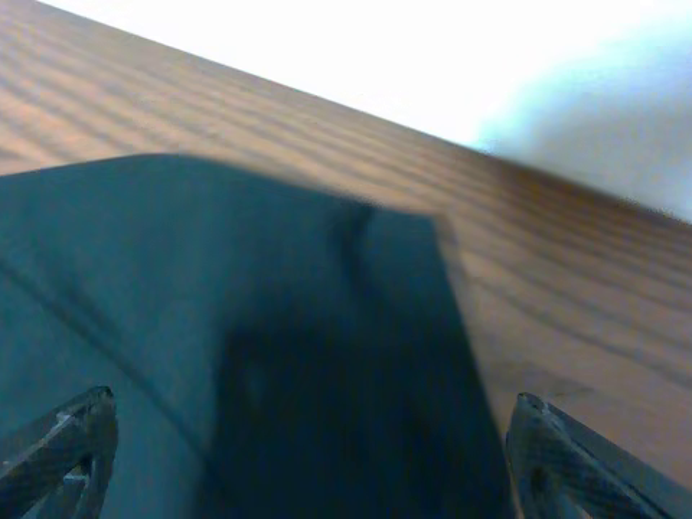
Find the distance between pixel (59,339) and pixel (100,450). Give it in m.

0.066 m

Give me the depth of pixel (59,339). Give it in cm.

13.7 cm

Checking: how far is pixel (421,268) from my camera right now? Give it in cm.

15.1 cm

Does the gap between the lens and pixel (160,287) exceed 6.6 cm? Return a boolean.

true

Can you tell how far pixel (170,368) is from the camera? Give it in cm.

13.6 cm

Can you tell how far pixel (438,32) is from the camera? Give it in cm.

15.1 cm

